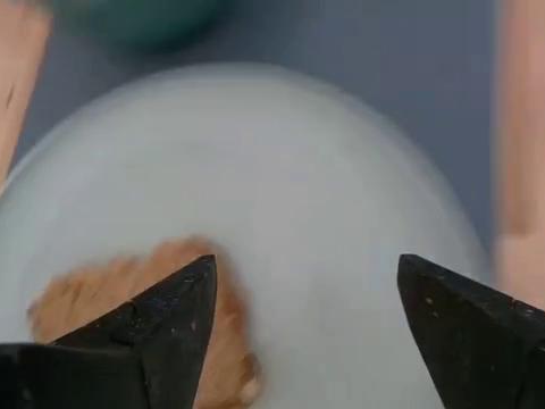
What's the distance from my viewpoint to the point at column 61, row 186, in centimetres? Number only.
20.2

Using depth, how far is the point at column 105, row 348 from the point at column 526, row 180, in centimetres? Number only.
17.9

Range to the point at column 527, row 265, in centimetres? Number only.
15.5

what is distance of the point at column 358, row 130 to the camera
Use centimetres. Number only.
17.2

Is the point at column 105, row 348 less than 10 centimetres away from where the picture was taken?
yes

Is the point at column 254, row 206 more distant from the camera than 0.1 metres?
yes

